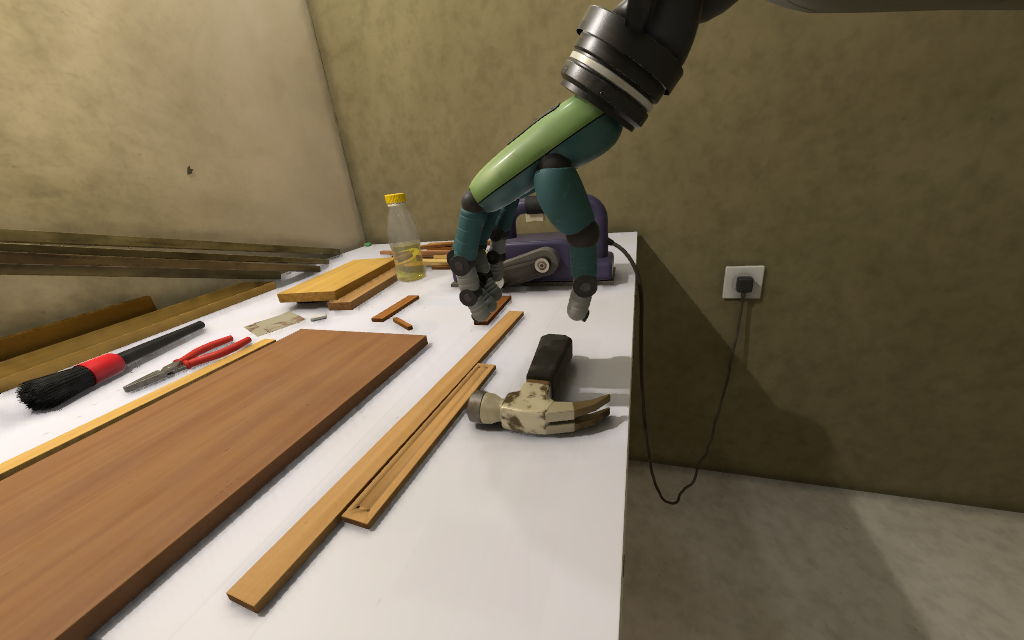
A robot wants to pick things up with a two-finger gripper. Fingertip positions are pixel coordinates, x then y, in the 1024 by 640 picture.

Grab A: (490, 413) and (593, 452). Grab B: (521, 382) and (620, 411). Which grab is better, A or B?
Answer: B

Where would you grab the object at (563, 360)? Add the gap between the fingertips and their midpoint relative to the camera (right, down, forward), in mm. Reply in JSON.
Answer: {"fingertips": [[513, 365], [589, 387]], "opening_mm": 81, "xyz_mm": [33, 50, 339]}

